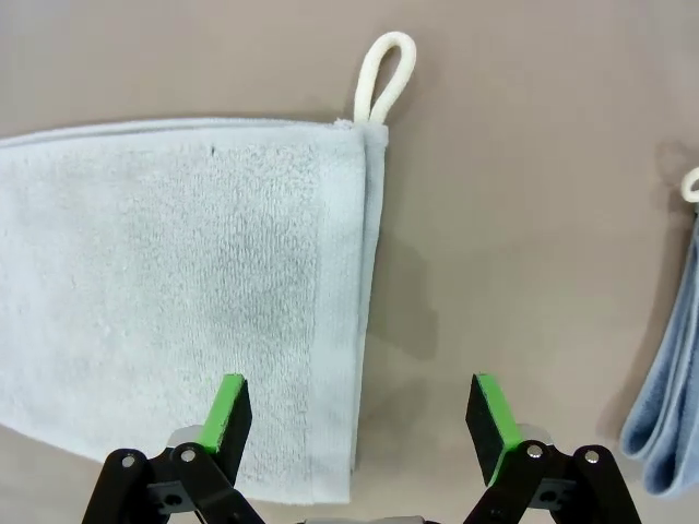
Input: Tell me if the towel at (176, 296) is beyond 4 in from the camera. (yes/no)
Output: yes
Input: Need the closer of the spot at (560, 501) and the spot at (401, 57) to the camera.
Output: the spot at (560, 501)
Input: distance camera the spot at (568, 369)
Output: 6.6 in
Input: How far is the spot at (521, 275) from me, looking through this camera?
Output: 6.1 in
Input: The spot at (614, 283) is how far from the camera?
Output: 6.1 in
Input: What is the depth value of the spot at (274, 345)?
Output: 6.5 in
